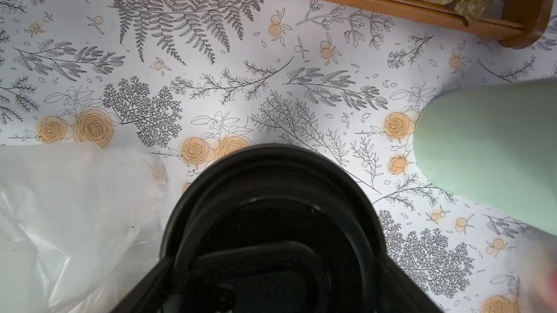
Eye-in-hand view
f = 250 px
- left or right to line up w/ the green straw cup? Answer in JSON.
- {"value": "right"}
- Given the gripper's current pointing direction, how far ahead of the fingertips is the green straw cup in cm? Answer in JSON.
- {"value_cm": 7.8}
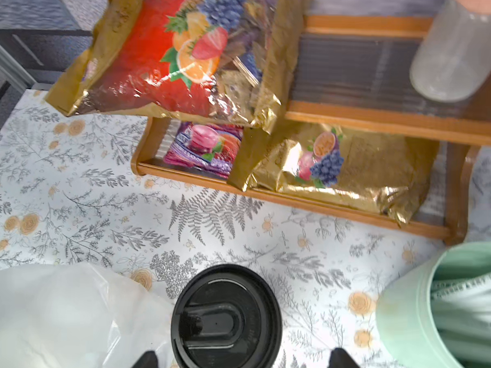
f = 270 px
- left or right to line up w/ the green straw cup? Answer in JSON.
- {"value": "right"}
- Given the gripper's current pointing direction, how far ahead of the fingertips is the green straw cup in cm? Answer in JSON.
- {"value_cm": 11.2}
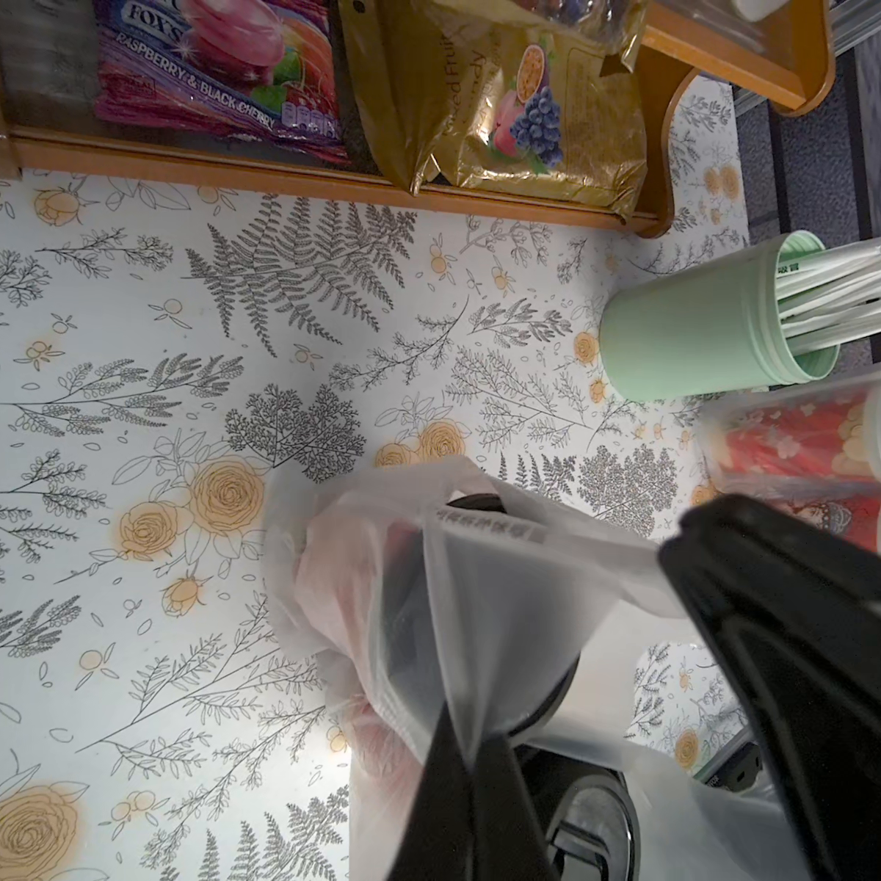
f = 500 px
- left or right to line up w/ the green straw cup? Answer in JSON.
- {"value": "right"}
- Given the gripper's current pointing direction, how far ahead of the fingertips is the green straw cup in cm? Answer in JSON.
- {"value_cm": 31.9}
